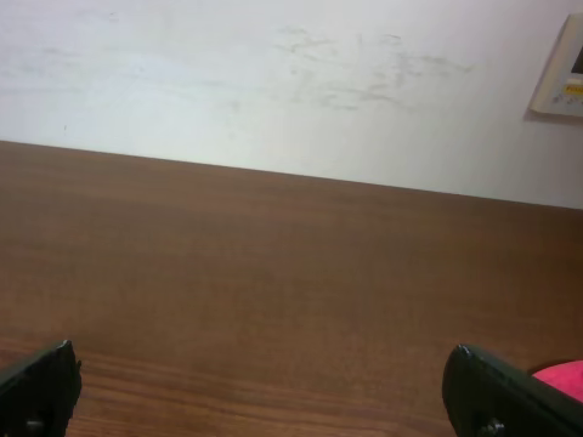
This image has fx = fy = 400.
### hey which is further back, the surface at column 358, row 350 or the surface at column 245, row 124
the surface at column 245, row 124

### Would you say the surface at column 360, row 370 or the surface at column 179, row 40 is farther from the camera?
the surface at column 179, row 40

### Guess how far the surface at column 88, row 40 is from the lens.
535 millimetres

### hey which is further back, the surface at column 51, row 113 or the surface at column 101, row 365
the surface at column 51, row 113

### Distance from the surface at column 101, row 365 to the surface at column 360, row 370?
198 millimetres

